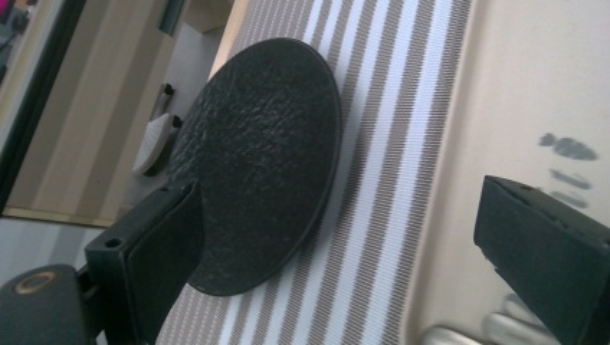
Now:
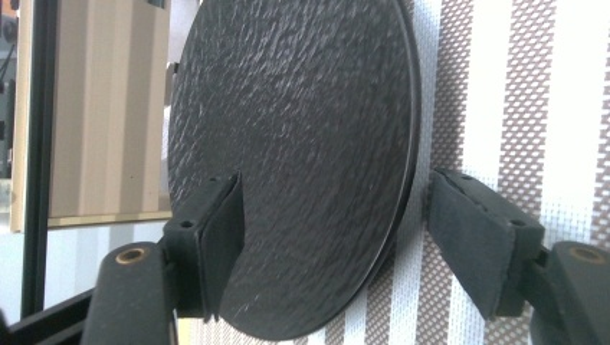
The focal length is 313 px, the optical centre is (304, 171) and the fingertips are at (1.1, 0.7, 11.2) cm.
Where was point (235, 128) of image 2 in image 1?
[228, 153]
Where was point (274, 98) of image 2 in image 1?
[260, 139]
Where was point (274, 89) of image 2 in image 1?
[261, 133]
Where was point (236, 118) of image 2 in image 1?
[230, 147]
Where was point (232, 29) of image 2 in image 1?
[241, 87]
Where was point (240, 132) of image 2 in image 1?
[232, 157]
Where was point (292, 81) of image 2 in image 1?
[275, 131]
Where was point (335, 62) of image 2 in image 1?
[303, 127]
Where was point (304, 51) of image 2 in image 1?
[286, 114]
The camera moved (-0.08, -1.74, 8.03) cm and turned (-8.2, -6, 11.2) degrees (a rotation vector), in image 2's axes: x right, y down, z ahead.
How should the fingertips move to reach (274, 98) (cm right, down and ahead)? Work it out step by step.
Match in image 1: (260, 139)
Lens distortion: small
Corrected for the turn = (260, 139) rotated by (8.2, 6, -11.2) degrees = (282, 100)
Parallax in x = 282 - 274 = 8 px, too small to triangulate
Depth by eye: about 17.1 cm
Right of the camera = (x - centre x) * depth / focal length = (274 - 304) * 17.1 / 313 = -1.6 cm
Down from the camera = (y - centre y) * depth / focal length = (98 - 171) * 17.1 / 313 = -4.0 cm
Offset = (right, down, depth) - fingertips = (-1.6, -4.0, 17.1) - (1.1, 0.7, 11.2) = (-2.7, -4.7, 5.9) cm
If I closed now, would that point be between the fingertips? no
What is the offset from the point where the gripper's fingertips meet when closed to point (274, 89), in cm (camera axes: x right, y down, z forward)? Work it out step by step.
Match in image 1: (261, 133)
Lens distortion: small
Corrected for the turn = (261, 133) rotated by (8.2, 6, -11.2) degrees = (282, 93)
Parallax in x = 282 - 274 = 8 px, too small to triangulate
Depth by eye: about 17.1 cm
Right of the camera = (x - centre x) * depth / focal length = (274 - 304) * 17.1 / 313 = -1.6 cm
Down from the camera = (y - centre y) * depth / focal length = (89 - 171) * 17.1 / 313 = -4.5 cm
Offset = (right, down, depth) - fingertips = (-1.6, -4.5, 17.1) - (1.1, 0.7, 11.2) = (-2.7, -5.2, 5.9) cm
If I closed now, would that point be between the fingertips? no
